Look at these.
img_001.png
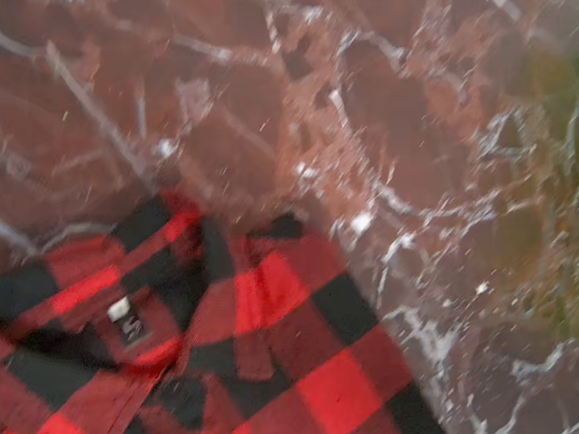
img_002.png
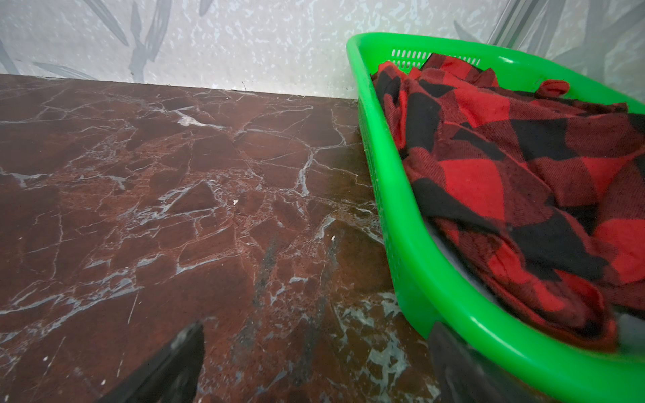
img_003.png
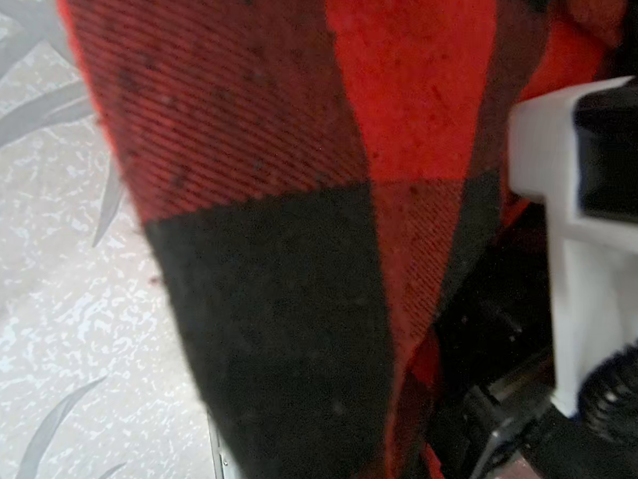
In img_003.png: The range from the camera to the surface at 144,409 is 52.1 centimetres.
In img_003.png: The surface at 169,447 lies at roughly 56.0 centimetres from the camera.
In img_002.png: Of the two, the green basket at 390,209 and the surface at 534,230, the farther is the surface at 534,230.
